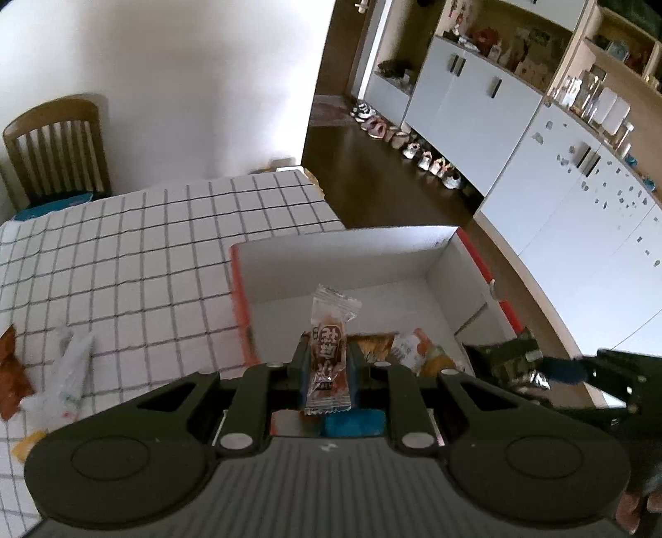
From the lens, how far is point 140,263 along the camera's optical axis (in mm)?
369

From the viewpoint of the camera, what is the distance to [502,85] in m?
1.37

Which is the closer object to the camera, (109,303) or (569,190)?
(109,303)

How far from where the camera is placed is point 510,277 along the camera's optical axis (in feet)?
5.40

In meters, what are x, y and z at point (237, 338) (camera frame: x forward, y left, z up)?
(0.341, 0.103, -0.072)

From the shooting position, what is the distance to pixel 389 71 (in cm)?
227.4

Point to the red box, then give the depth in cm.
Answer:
[352, 248], 34.6 cm

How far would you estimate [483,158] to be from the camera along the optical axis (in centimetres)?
169.9

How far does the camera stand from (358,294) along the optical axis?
411mm

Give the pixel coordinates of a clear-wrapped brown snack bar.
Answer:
[328,352]

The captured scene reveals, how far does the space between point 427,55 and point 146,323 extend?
2444 millimetres

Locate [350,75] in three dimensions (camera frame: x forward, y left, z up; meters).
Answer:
(2.554, -0.222, 1.949)

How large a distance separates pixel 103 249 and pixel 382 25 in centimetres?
283.4

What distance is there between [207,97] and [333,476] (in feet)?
3.81

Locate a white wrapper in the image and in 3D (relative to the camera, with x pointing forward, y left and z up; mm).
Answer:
[70, 368], at (235, 276, -98)

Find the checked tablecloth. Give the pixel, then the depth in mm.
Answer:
(123, 257), 367 mm

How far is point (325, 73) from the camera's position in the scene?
2.45m

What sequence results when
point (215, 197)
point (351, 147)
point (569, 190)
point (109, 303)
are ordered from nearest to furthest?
point (109, 303), point (215, 197), point (569, 190), point (351, 147)

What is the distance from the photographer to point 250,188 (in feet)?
1.63

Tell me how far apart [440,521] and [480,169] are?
209.7cm

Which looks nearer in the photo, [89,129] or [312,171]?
[89,129]

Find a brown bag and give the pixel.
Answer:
[10, 372]
